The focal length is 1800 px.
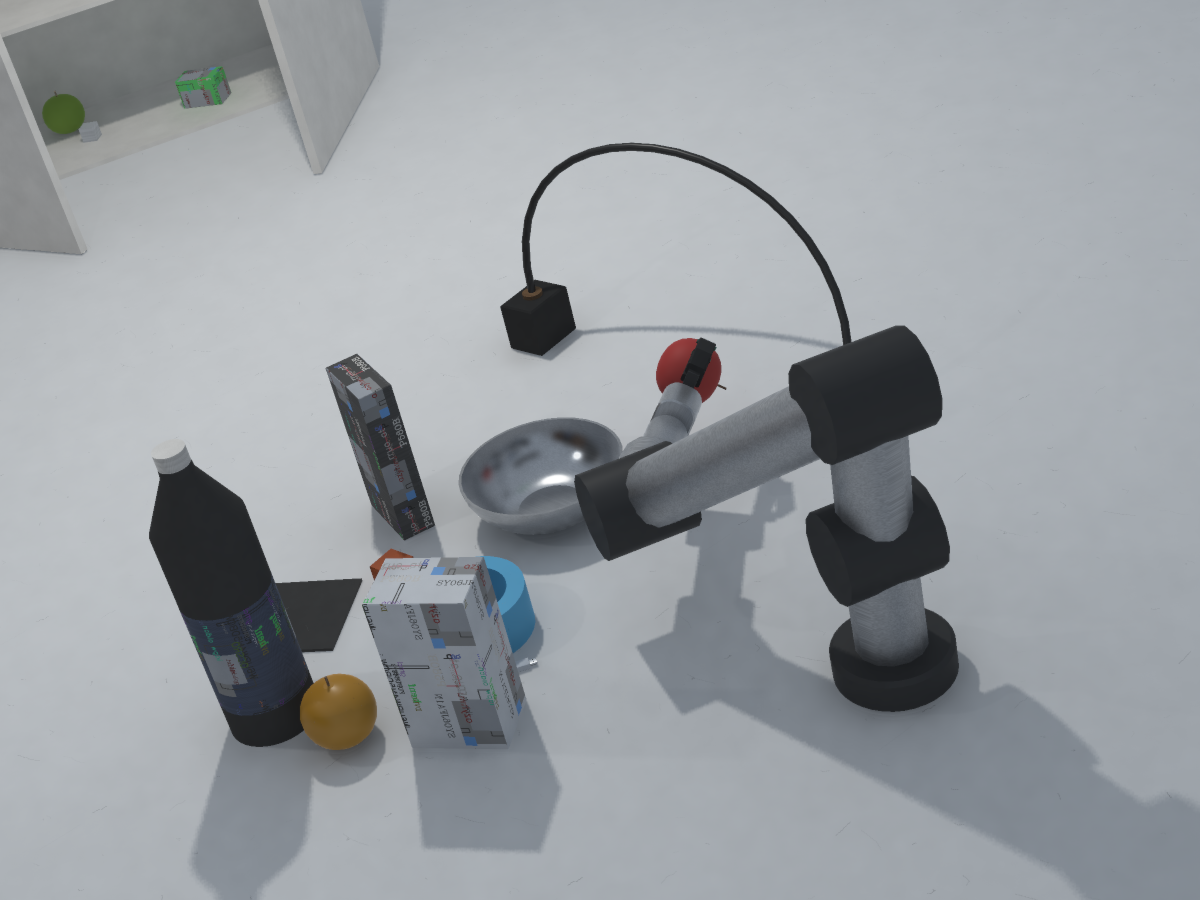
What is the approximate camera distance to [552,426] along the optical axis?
194.8 centimetres

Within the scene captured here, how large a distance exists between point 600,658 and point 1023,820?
1.437ft

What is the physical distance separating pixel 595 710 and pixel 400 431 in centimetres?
39.3

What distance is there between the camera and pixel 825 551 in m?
1.503

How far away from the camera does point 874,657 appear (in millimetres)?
1549

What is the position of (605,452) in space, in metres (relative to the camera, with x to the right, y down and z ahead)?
(0.006, 0.003, 1.916)

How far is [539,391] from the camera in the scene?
210.8 centimetres

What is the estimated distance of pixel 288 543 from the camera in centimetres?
195.2

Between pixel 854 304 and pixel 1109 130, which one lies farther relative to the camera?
pixel 1109 130

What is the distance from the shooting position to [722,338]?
2123mm

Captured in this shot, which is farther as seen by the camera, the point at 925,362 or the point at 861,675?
the point at 861,675

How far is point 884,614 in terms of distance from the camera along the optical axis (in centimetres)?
151.6

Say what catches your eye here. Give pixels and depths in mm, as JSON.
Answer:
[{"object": "bottle", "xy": [228, 600], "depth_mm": 1588}]

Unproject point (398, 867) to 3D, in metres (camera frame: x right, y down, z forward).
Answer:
(-0.170, 0.352, 1.518)

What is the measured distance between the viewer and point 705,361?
5.899 feet

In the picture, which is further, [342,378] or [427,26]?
[427,26]

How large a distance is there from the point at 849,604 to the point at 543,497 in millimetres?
508

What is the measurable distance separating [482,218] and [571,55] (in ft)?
1.838
